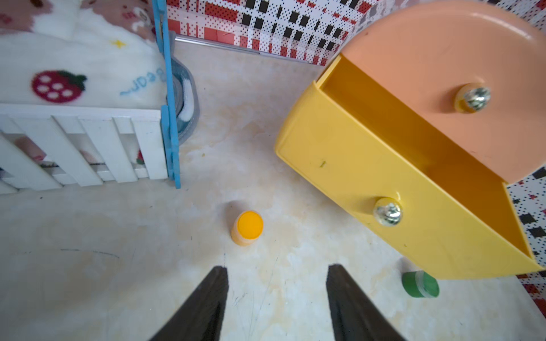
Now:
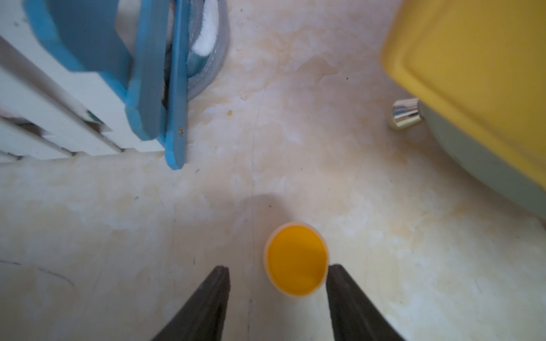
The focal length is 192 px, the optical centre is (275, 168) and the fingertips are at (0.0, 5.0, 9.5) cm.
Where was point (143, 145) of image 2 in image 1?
[156, 175]
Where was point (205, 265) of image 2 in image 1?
[198, 239]
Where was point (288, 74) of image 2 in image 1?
[236, 132]
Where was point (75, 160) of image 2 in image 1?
[105, 186]
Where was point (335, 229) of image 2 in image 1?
[265, 215]
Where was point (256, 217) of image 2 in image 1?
[224, 213]
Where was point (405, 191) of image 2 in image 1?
[298, 195]
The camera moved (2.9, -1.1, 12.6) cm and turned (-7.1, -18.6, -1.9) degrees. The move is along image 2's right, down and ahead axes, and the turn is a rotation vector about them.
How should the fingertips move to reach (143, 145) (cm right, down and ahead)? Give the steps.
In image 1: (156, 175)
Lens distortion: small
With the camera's turn undone = (156, 175) rotated by (7.1, 18.6, 1.9) degrees = (230, 149)
Parallax in x = 230 − 143 = 87 px
Pixels from centre = 230 − 275 = -45 px
Depth = (focal length × move right − pixels from centre × move ahead) ÷ parallax = (192 × 2.9 − (-45) × 12.6) ÷ 87 = (556.8 − (-567)) ÷ 87 = 1123.8 ÷ 87 = 12.9 cm
Right of the camera = (x − centre x) × depth ÷ focal length = (143 − 275) × 12.9 ÷ 192 = -8.9 cm
Down from the camera = (y − centre y) × depth ÷ focal length = (145 − 168) × 12.9 ÷ 192 = -1.5 cm
From the fingertips = (right, down, depth) − fingertips = (-8.9, -1.5, 12.9) − (0.0, 5.0, 9.5) = (-8.9, -6.5, 3.4) cm
Between the fingers? no
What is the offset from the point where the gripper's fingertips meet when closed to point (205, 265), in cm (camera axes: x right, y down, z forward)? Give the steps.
In image 1: (198, 239)
Lens distortion: small
With the camera's turn undone = (198, 239) rotated by (7.1, 18.6, 1.9) degrees = (264, 208)
Parallax in x = 264 − 205 = 59 px
Pixels from centre = 264 − 275 = -11 px
Depth = (focal length × move right − pixels from centre × move ahead) ÷ parallax = (192 × 2.9 − (-11) × 12.6) ÷ 59 = (556.8 − (-138.6)) ÷ 59 = 695.4 ÷ 59 = 11.8 cm
Right of the camera ≈ -4.3 cm
Down from the camera ≈ 5.6 cm
From the fingertips = (right, down, depth) − fingertips = (-4.3, 5.6, 11.8) − (0.0, 5.0, 9.5) = (-4.3, 0.6, 2.3) cm
Between the fingers? no
